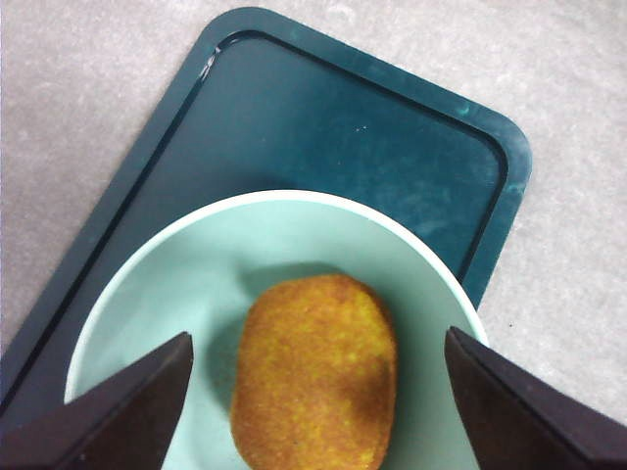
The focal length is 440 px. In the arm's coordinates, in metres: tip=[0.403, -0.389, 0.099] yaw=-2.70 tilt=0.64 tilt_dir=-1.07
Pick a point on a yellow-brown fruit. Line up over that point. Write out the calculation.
Yellow-brown fruit: at (315, 373)
Spot straight below the gripper: (327, 345)
Offset right in the picture: about -0.004 m
Offset up in the picture: about -0.008 m
Picture right, in the arm's axes = (cos(yaw), sin(yaw)) = (cos(-2.70), sin(-2.70)) = (-0.904, -0.427)
Picture up, in the arm's axes = (-sin(yaw), cos(yaw)) = (0.427, -0.904)
Move = offset right * picture right + offset up * picture up = -0.004 * (-0.904, -0.427) + (-0.008) * (0.427, -0.904) = (0.000, 0.009) m
Goal = tip + move = (0.403, -0.389) + (0.000, 0.009) = (0.403, -0.380) m
Distance to move = sqrt(0.000^2 + 0.009^2) = 0.009 m
Lined up to begin with (within 0.02 m)? 0.009 < 0.02, so yes
